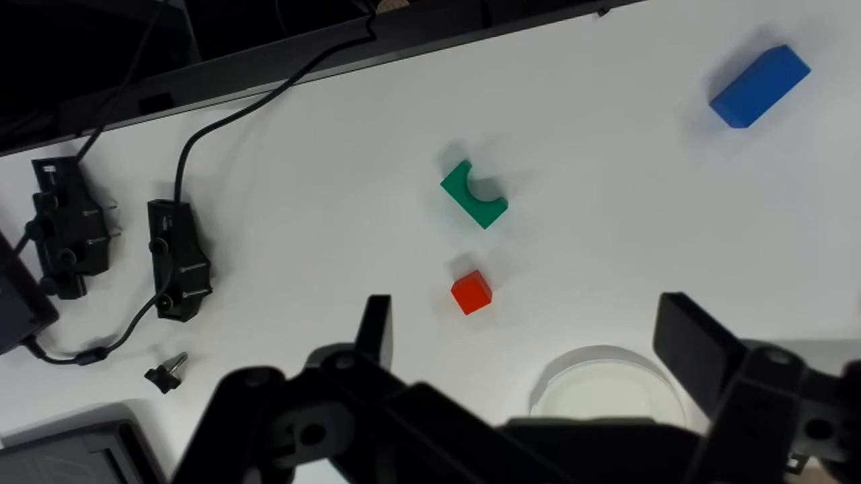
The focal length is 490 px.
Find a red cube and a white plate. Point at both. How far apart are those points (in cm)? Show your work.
Red cube: pixel (471, 293), depth ~ 47.4 cm
White plate: pixel (609, 393), depth ~ 49.9 cm
Offset across the image ~ 17.5 cm
Depth offset = 49.9 - 47.4 = 2.5 cm
Distance = sqrt(offset across the image**2 + depth offset**2) = sqrt(17.5**2 + 2.5**2) = 17.7 cm
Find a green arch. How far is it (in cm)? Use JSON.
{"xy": [468, 201], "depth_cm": 45.4}
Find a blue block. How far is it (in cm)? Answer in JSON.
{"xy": [760, 87], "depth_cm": 38.8}
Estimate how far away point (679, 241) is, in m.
0.45
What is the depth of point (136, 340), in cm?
59.6
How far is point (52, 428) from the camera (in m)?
0.66
